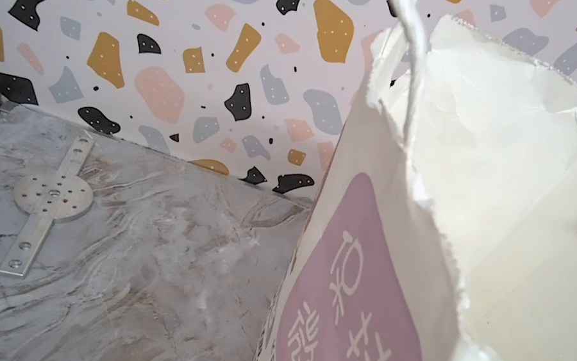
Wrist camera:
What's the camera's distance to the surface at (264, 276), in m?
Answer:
0.433
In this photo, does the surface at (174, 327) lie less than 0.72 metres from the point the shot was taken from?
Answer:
yes
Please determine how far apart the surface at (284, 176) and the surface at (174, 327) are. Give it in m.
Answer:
0.270
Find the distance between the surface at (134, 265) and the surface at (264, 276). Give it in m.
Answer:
0.125
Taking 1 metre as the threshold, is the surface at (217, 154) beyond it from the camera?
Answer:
no
